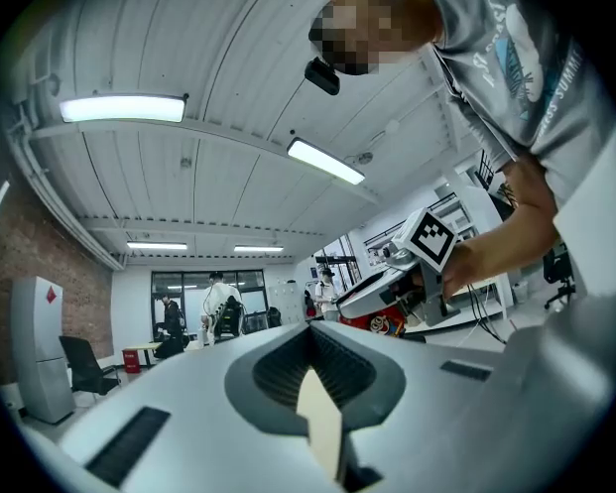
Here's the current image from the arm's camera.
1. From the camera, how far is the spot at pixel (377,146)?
About 1.9 meters
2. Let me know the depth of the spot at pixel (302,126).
About 1.5 meters
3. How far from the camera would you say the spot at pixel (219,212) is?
About 2.5 meters
